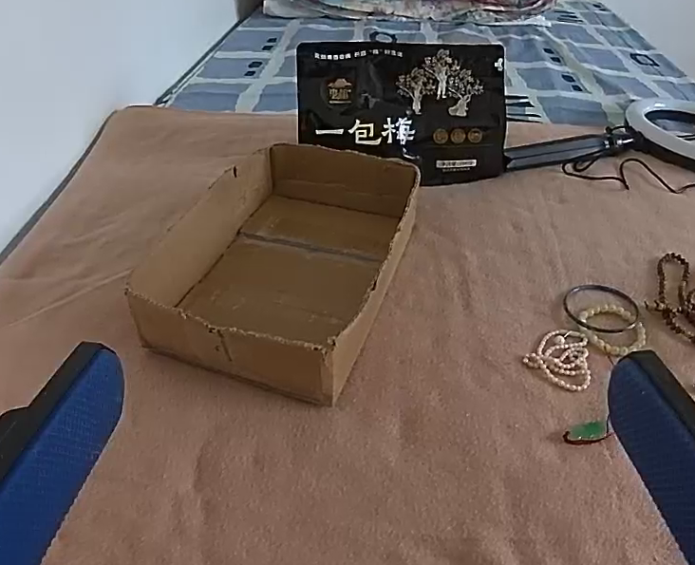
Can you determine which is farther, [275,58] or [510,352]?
[275,58]

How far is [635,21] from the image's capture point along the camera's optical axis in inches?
62.36

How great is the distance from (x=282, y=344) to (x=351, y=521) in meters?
0.12

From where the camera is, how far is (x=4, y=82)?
0.50m

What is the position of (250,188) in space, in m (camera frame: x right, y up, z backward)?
(-0.096, 0.091, -0.564)

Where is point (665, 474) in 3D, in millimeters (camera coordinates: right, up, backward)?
(54, -36, -88)

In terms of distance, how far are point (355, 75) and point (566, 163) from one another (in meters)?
0.28

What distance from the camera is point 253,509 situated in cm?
34.0

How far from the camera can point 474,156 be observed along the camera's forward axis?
0.63 meters

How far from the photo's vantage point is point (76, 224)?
559mm

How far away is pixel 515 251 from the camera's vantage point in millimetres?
541

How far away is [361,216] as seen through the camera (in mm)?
577

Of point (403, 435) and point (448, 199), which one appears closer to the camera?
point (403, 435)

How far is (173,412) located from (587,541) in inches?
11.21

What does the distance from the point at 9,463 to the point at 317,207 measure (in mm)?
523

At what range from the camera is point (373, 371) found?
0.43 metres

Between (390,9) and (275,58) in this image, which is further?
(390,9)

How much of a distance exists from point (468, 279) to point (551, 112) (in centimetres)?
45.4

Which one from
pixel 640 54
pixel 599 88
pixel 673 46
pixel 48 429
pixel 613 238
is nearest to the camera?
pixel 48 429

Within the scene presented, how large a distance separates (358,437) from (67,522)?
7.85 inches

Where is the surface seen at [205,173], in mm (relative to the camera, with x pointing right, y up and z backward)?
(-163, 122, -648)

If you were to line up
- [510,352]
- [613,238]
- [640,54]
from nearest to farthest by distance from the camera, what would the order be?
[510,352] → [613,238] → [640,54]

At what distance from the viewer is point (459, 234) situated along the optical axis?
22.13 inches
